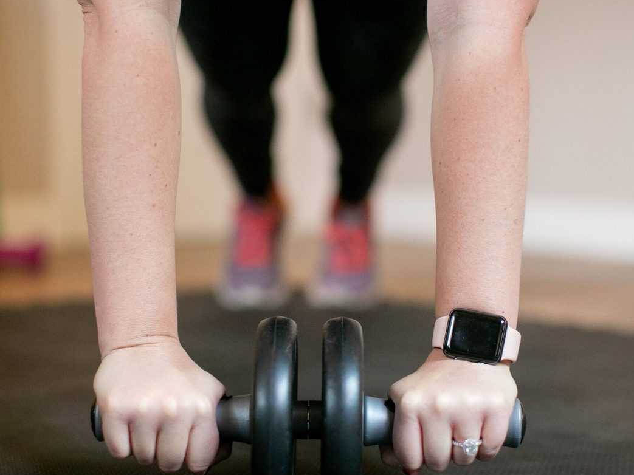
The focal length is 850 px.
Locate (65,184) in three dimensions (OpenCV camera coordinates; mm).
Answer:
(-783, -163, 2661)

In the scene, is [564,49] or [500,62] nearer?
[500,62]

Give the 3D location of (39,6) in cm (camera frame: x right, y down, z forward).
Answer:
(-82, -68, 254)

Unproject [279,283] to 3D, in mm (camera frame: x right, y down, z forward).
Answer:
(-78, 99, 1794)

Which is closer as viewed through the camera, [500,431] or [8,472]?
[500,431]

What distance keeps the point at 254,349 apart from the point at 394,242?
8.11 feet

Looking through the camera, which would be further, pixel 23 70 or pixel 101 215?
pixel 23 70

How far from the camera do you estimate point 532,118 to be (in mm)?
2923

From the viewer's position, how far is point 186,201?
3.10m

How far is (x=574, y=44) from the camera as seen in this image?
282 cm

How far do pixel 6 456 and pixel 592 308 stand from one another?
134 cm

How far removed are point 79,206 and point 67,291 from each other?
85cm

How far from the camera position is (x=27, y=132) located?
2.57 m

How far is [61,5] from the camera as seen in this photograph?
2.57 meters

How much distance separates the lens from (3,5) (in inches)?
97.9

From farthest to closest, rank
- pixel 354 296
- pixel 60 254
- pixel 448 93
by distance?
pixel 60 254
pixel 354 296
pixel 448 93

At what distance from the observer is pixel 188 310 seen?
1.64 metres

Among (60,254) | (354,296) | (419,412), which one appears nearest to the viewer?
(419,412)

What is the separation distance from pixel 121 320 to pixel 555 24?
249 cm

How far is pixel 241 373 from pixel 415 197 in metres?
2.15

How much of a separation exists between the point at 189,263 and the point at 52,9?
88cm

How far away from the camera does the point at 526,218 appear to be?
2948 mm

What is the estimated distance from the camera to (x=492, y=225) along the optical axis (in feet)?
2.27
